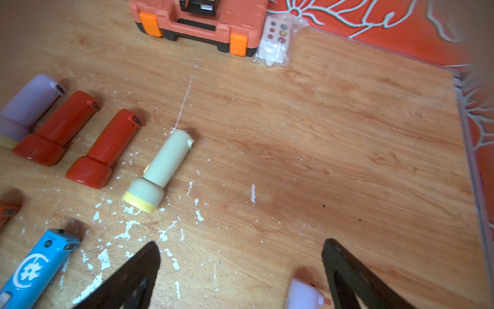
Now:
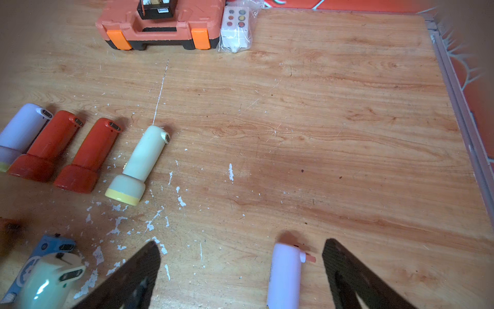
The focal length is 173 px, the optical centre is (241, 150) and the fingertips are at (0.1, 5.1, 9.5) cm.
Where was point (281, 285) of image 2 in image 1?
out of view
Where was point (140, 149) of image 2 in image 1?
[164, 153]
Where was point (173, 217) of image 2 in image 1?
[189, 231]
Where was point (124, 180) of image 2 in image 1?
[144, 184]
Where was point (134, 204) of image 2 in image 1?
[150, 212]
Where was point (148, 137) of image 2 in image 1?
[174, 141]
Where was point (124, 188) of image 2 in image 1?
[143, 194]
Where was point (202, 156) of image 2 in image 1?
[225, 171]
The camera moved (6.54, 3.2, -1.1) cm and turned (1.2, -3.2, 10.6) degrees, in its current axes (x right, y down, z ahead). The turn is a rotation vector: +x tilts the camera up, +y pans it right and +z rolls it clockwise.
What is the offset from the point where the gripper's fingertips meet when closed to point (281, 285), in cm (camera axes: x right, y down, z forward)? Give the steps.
Match in image 1: out of view, so can't triangulate
Depth by eye ~ 20.4 cm
Right of the camera ~ 4.8 cm
Down from the camera ~ 14.8 cm
Offset = (right, down, depth) - fingertips = (4.8, 14.8, 20.4) - (0.1, 5.1, 9.5) = (4.7, 9.7, 10.9) cm
Between the fingers? no
